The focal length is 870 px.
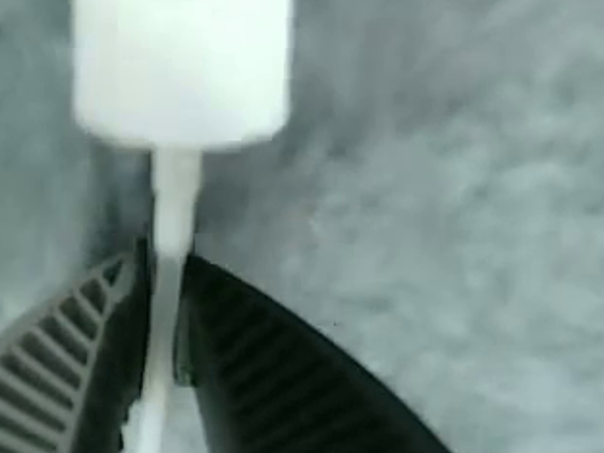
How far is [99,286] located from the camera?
117 mm

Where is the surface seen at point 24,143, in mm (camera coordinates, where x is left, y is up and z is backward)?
(37, 11, -112)

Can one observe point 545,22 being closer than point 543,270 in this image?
Yes

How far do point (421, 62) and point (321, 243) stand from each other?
0.097 feet

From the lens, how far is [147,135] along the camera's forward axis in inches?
4.01

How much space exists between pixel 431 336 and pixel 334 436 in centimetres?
4.2

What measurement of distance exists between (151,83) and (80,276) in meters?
0.035

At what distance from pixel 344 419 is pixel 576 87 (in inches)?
2.05

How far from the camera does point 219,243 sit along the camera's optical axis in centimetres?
12.1

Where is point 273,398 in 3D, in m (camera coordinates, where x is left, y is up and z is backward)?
(0.003, -0.020, -0.102)

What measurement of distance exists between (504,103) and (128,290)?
0.180 ft

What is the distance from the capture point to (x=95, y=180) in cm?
11.7

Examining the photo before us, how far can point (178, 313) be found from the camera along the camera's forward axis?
12.2 centimetres

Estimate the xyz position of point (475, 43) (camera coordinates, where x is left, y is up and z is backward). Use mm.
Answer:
(-21, 23, -108)

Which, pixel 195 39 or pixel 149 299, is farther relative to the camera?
pixel 149 299

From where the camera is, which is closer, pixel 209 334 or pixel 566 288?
pixel 209 334

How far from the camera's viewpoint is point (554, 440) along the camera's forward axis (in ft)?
0.495

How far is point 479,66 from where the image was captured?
0.110 meters

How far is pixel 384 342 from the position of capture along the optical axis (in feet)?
0.441

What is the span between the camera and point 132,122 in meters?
0.101

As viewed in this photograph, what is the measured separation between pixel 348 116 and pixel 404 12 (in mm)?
15
